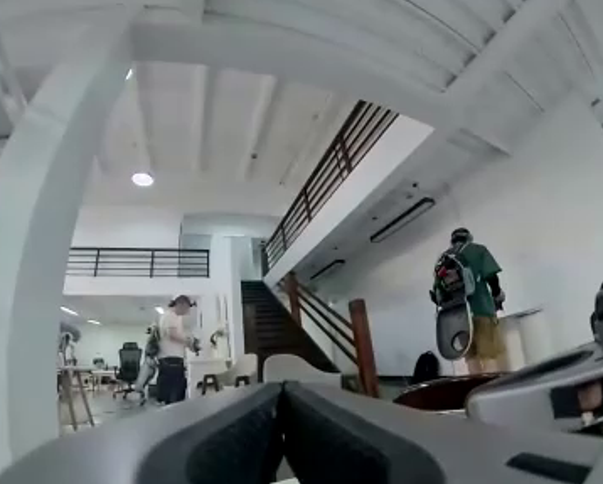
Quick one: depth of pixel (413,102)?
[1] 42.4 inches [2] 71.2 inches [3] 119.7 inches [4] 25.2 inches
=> 2
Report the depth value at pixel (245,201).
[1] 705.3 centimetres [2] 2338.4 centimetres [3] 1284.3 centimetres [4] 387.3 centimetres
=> 1
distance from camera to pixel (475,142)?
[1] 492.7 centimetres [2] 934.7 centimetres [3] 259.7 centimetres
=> 3
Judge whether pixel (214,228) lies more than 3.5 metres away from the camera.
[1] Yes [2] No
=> 1
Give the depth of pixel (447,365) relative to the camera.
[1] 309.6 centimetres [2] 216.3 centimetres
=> 1
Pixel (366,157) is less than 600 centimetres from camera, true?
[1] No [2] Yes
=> 2
